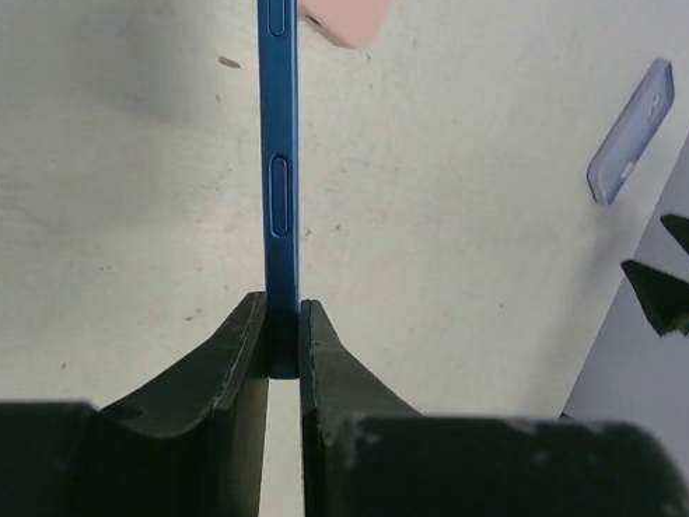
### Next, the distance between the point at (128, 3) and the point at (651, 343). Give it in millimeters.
~832 mm.

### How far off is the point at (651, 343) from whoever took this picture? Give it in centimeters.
~81.6 cm.

